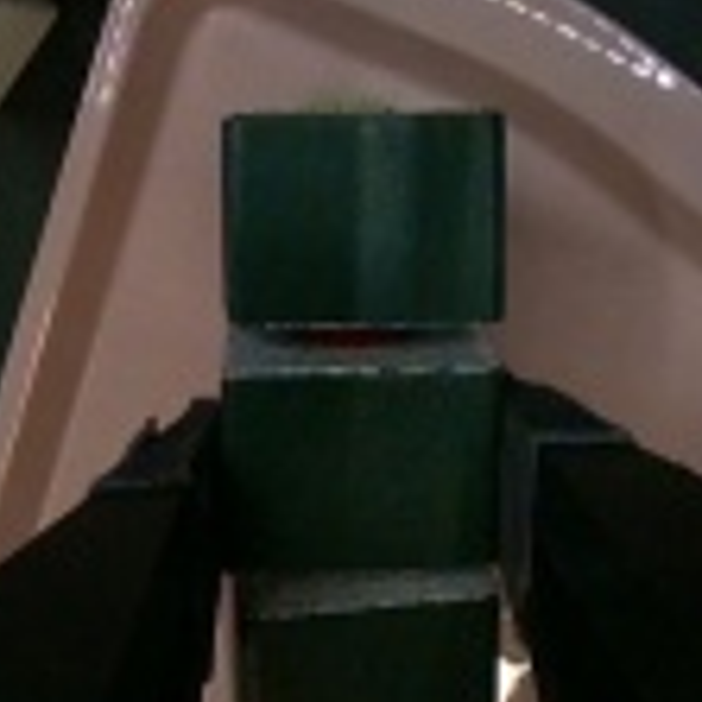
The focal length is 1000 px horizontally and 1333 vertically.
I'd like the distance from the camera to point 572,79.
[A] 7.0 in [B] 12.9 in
[A]
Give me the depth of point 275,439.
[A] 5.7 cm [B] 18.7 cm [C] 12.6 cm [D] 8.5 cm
[C]
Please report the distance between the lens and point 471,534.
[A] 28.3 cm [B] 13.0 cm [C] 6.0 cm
[B]
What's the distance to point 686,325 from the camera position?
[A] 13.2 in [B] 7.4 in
[B]
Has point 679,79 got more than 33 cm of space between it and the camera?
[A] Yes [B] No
[B]
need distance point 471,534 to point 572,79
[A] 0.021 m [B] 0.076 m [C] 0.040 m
[B]
